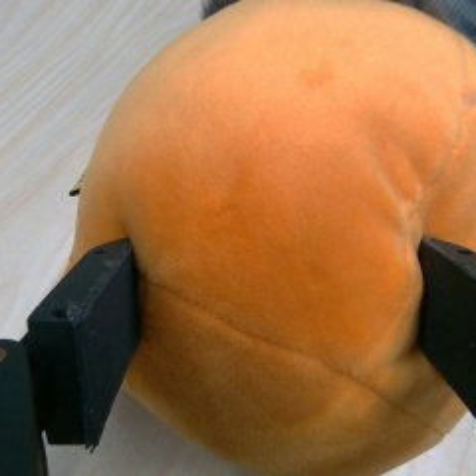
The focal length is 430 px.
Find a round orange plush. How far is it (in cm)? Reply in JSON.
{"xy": [310, 141], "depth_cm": 7.8}
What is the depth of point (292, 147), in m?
0.08
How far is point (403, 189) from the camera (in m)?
0.08
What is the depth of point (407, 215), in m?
0.08
